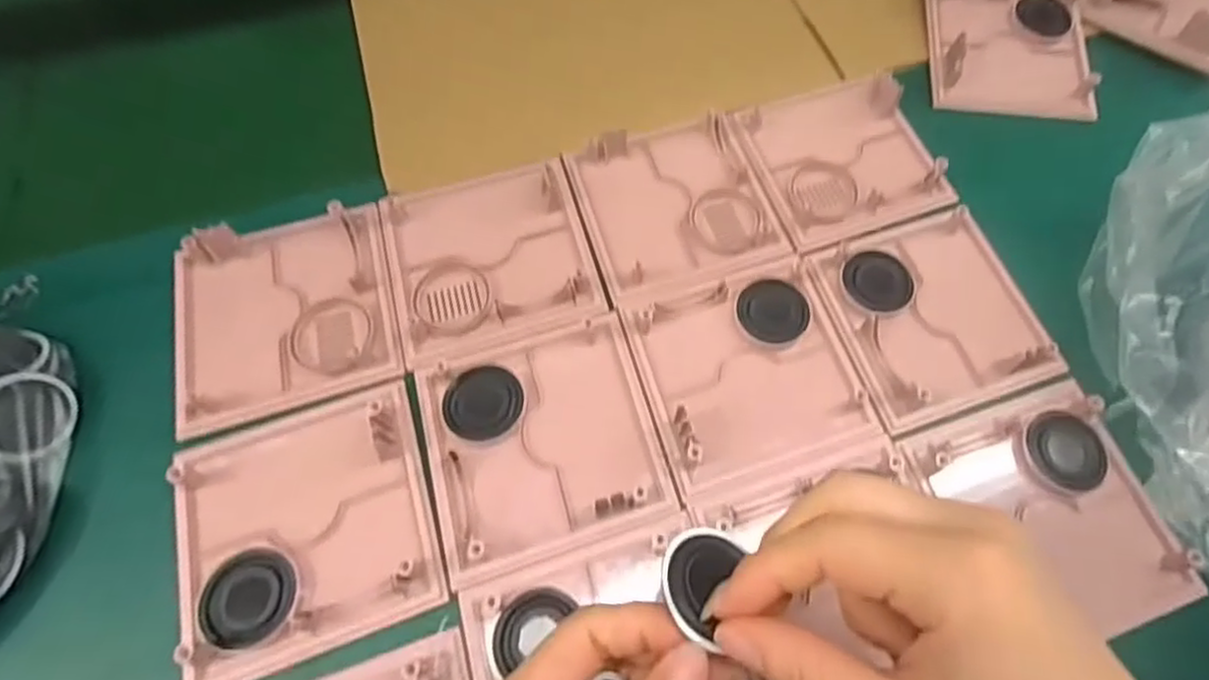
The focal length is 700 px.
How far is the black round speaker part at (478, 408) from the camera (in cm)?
35.1
